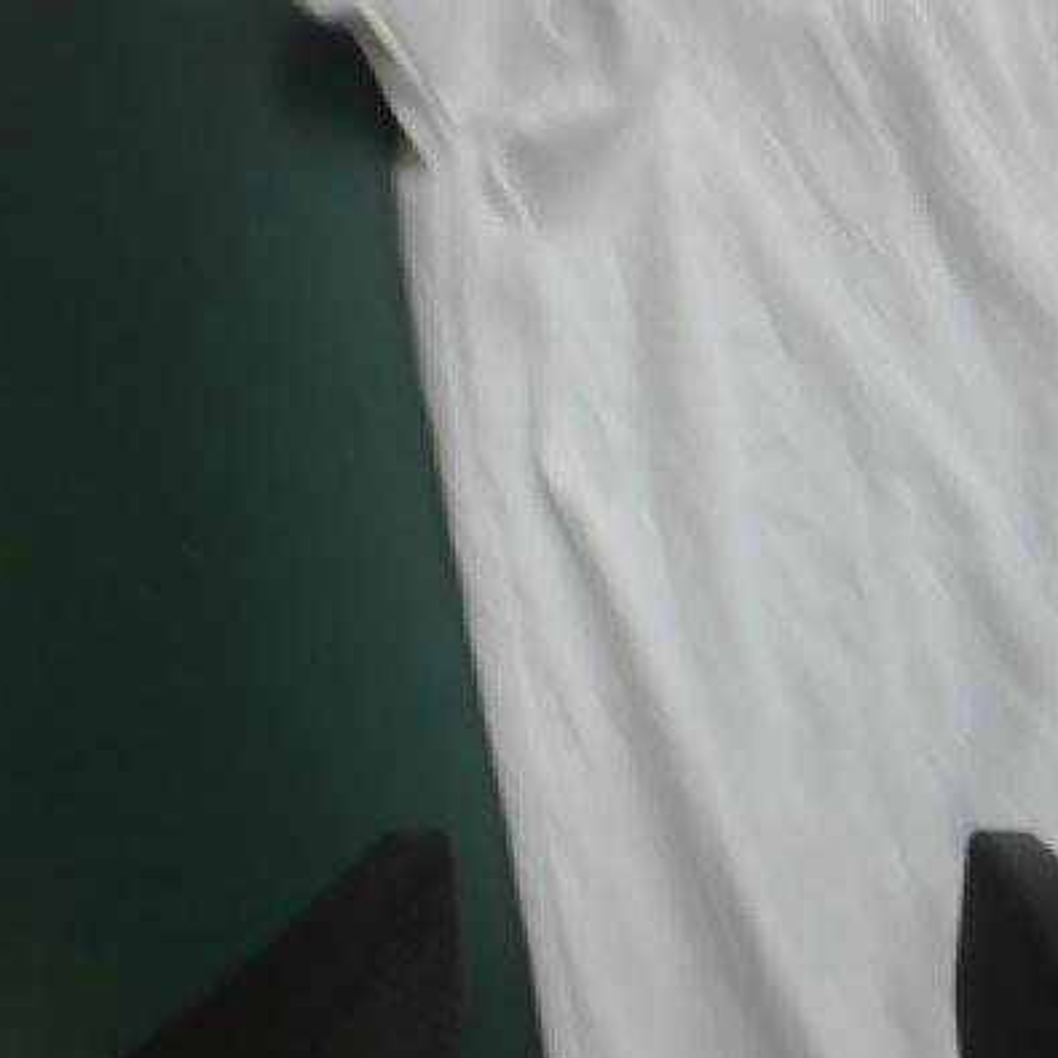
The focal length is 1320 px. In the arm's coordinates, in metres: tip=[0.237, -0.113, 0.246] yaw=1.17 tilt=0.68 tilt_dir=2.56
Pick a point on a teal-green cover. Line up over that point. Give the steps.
Teal-green cover: at (132, 483)
Going straight down, the gripper lands at: (608, 963)
Offset right in the image ≈ -0.106 m
Offset up in the image ≈ 0.106 m
Image right, in the arm's axes = (cos(yaw), sin(yaw)) = (cos(1.17), sin(1.17)) = (0.390, 0.921)
Image up, in the arm's axes = (-sin(yaw), cos(yaw)) = (-0.921, 0.390)
Move = offset right · image right + offset up · image up = -0.106 · (0.390, 0.921) + 0.106 · (-0.921, 0.390) = (-0.139, -0.056) m
New position = tip + move = (0.237, -0.113) + (-0.139, -0.056) = (0.098, -0.169) m
Distance to move = √((-0.139)² + (-0.056)²) = 0.150 m
Lined up before moving (within 0.02 m)? 0.150 ≥ 0.02, so no
